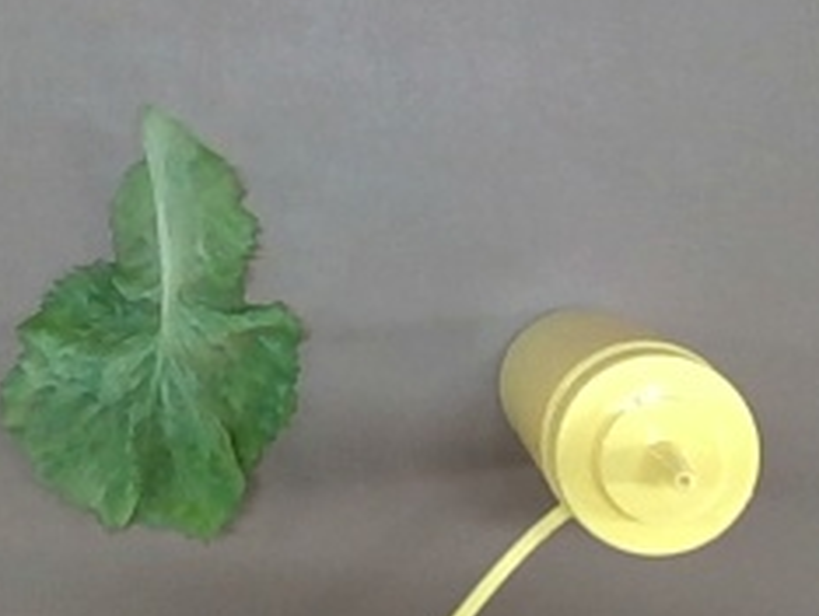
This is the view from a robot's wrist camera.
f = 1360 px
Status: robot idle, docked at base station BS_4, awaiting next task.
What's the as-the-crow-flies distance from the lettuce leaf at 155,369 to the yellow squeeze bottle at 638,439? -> approximately 0.225 m
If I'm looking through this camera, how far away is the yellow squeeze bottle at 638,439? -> approximately 0.399 m
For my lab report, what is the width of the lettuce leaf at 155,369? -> approximately 0.112 m
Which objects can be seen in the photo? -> A green leaf and a yellow squeeze bottle
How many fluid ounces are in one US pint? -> 16 fluid ounces
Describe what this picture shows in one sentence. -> A green leafy vegetable leaf and a yellow squeeze bottle are on a plain greyish surface.
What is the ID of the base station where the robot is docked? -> BS_4
